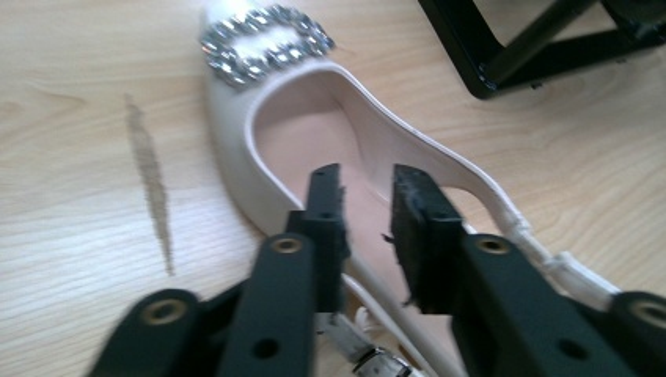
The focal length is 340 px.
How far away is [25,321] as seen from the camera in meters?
0.130

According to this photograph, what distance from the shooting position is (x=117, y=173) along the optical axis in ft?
0.515

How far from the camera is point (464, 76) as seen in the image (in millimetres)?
246

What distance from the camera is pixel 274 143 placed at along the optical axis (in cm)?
18.1

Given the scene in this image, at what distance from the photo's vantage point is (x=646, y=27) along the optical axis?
333 millimetres

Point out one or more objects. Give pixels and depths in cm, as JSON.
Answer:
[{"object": "pale pink insole", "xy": [314, 134], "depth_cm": 19.0}]

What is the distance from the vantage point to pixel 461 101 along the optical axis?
241 millimetres

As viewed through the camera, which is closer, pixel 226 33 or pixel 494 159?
pixel 226 33

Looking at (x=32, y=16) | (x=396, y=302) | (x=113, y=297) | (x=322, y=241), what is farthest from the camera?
(x=32, y=16)

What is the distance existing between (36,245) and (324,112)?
0.144 m

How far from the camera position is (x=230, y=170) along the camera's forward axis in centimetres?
16.1

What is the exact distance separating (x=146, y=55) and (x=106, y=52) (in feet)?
0.062

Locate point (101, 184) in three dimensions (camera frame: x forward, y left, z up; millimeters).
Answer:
(153, 105, 2)

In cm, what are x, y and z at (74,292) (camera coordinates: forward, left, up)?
(13.8, 10.5, -4.2)

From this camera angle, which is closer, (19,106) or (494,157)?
(19,106)

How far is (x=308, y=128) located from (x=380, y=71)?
0.074m

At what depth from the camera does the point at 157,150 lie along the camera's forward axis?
0.545ft

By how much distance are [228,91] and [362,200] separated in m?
0.087
